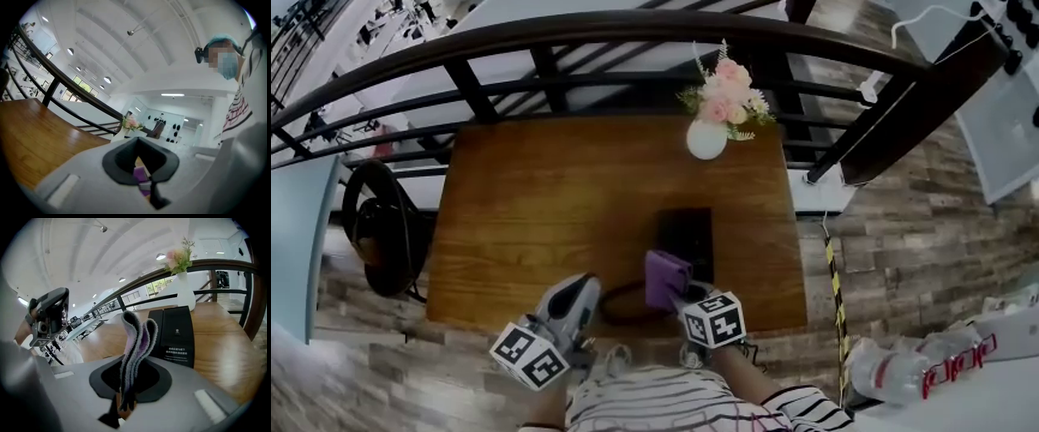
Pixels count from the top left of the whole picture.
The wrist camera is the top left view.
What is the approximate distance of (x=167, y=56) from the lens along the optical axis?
7.010ft

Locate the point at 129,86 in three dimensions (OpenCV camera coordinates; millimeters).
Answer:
(-464, -1317, 3927)

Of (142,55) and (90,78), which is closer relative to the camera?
(142,55)

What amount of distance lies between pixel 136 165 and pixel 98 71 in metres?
6.616

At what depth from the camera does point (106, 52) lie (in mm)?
3041

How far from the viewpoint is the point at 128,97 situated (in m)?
3.920

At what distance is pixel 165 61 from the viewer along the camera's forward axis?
7.307ft

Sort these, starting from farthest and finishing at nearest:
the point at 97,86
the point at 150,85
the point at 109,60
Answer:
the point at 97,86, the point at 109,60, the point at 150,85

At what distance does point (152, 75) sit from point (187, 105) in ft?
8.172

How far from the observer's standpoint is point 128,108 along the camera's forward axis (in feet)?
12.587

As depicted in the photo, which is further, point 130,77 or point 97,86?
point 97,86

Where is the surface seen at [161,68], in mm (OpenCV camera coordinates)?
(1206, -1914, 2701)

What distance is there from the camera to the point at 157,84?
2245 millimetres

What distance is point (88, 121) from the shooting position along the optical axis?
54.0 centimetres

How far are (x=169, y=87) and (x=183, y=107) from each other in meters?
2.137

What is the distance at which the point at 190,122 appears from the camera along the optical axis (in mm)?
3082

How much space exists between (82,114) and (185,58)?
4238 mm
